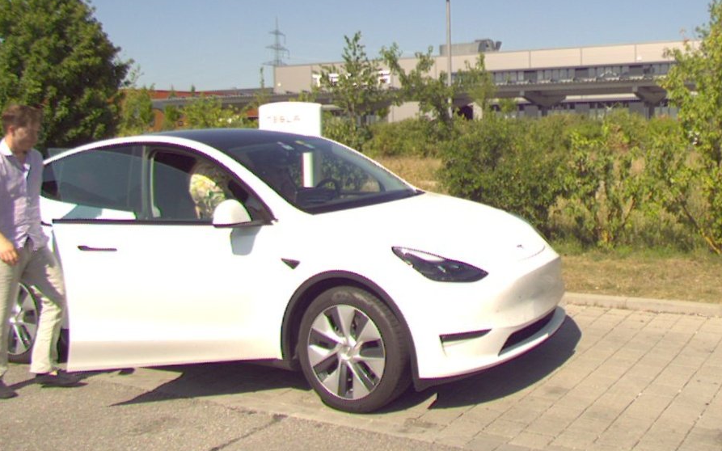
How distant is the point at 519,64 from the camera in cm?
7355

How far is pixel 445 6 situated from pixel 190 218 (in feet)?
52.2

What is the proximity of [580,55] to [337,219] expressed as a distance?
229 feet

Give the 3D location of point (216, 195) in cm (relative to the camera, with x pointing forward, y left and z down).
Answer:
(566, 96, -21)

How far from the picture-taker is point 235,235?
4.92 meters

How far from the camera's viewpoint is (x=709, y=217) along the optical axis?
9.43 m

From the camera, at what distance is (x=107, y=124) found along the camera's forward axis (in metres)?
20.2

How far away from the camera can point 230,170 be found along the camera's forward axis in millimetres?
5227

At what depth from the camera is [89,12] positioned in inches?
761

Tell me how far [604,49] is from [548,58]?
5311mm

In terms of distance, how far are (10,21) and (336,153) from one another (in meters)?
15.5

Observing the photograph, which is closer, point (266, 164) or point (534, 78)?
point (266, 164)

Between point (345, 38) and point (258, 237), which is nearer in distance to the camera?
point (258, 237)

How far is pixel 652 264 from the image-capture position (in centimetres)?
813

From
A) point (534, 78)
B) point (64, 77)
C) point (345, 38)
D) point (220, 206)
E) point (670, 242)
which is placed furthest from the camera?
point (534, 78)

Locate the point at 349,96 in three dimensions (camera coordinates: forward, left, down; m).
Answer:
(33.45, 0.41, -5.23)

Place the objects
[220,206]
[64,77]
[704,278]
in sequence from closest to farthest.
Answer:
1. [220,206]
2. [704,278]
3. [64,77]

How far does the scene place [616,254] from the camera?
8734 millimetres

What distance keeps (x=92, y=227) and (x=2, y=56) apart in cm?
1552

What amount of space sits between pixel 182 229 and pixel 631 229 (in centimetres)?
551

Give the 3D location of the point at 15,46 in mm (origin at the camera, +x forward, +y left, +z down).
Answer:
(18638, 7531, -3903)

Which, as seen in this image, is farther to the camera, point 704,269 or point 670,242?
point 670,242

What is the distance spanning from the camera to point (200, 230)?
487 centimetres
